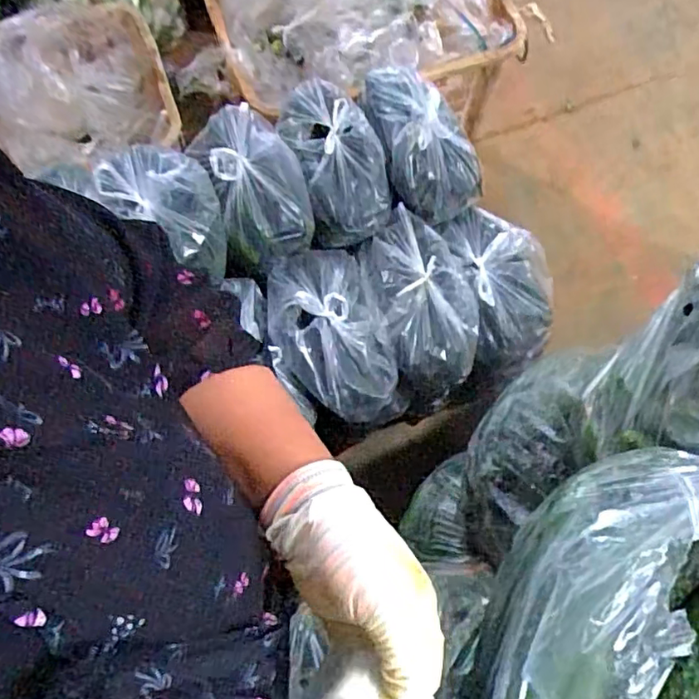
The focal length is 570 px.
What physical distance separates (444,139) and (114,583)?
105.8 cm

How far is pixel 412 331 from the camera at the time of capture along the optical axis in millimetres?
1036

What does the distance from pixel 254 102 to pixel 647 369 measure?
96.0cm

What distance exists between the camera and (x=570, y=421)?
70.1 centimetres

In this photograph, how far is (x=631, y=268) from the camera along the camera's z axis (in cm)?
152.9

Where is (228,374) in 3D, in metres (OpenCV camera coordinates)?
(-0.074, 0.016, 0.352)

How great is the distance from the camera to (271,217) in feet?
3.316

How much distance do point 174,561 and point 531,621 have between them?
249mm

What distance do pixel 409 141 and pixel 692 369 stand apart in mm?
732

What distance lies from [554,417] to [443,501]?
23.4cm

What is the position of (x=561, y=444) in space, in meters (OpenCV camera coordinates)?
(0.256, 0.115, 0.693)

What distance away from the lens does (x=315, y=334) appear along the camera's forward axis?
3.312ft

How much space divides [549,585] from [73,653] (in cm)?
28.8

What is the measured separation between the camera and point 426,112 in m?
1.088

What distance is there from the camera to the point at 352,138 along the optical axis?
107.0 cm

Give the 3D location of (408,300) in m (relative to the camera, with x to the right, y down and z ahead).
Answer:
(0.107, -0.091, 1.052)

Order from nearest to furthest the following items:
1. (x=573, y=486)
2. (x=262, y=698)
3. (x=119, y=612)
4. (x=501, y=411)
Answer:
(x=119, y=612) → (x=262, y=698) → (x=573, y=486) → (x=501, y=411)

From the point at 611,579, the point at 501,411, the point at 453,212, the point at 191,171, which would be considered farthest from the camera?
the point at 453,212

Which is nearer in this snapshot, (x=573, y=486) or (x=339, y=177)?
(x=573, y=486)

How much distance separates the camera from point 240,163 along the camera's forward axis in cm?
100.9

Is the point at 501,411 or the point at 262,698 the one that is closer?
the point at 262,698

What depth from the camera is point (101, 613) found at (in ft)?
0.696

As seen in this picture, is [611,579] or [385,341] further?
[385,341]
